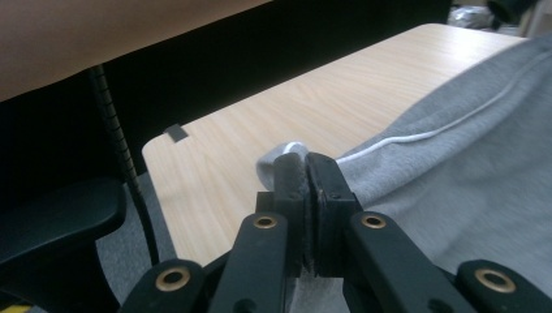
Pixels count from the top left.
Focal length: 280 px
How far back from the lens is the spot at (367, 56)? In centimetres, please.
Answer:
approximately 48.1 centimetres
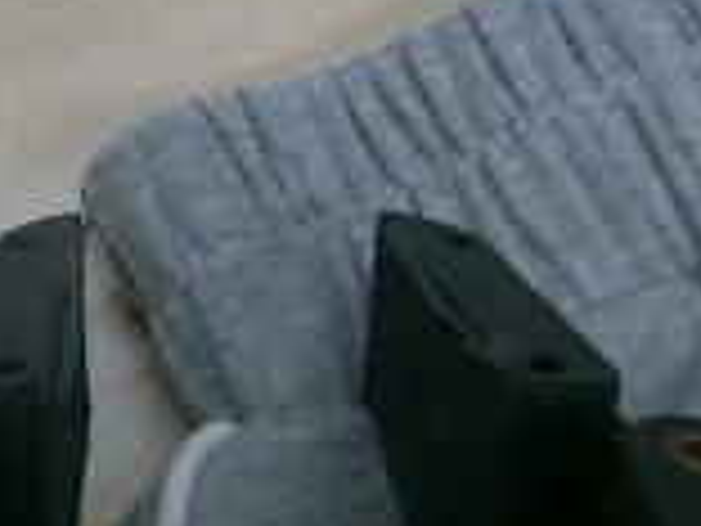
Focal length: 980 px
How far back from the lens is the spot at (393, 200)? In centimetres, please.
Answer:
approximately 11.7 centimetres
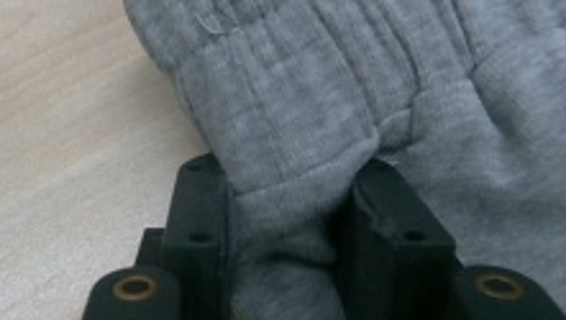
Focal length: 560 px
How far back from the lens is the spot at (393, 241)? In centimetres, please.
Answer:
approximately 7.3 centimetres
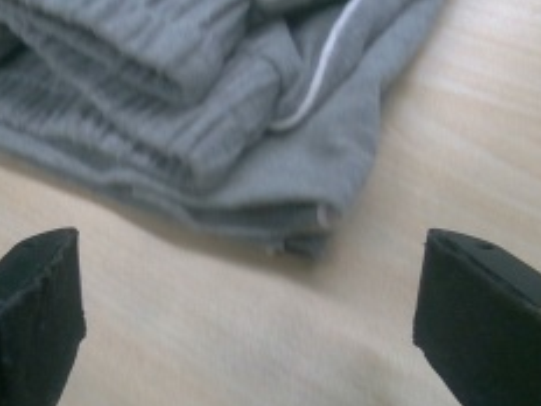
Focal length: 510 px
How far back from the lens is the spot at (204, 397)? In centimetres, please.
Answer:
approximately 12.3 centimetres
